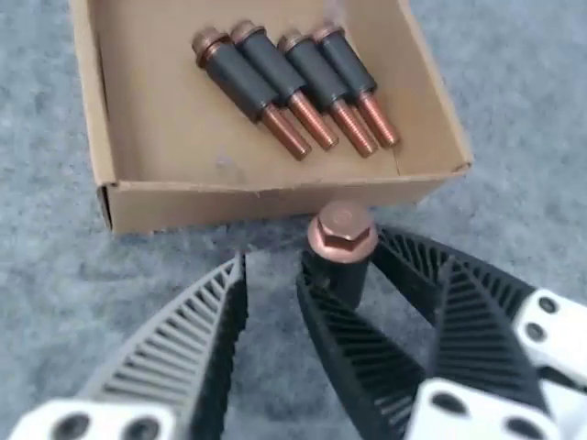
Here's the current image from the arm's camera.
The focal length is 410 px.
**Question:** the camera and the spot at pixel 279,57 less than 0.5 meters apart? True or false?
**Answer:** True.

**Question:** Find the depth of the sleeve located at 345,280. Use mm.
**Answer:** 139 millimeters.

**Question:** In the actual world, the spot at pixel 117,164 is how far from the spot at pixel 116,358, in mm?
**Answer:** 111 millimeters.

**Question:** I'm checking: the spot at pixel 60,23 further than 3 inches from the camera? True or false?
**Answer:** True.

